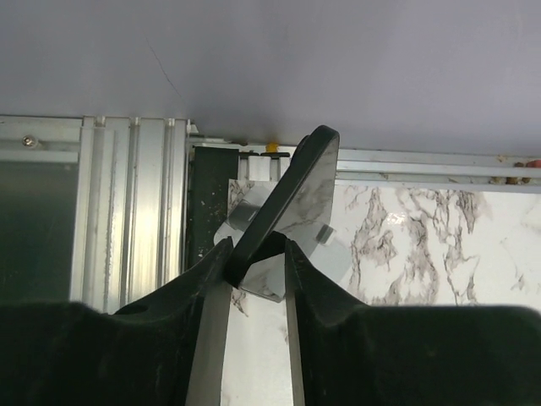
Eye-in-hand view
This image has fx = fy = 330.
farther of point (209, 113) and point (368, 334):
Point (209, 113).
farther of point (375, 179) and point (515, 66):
Point (375, 179).
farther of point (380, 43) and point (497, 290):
Point (497, 290).
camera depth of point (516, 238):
315mm.
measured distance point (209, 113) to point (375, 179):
172mm.
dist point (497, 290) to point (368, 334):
343mm.
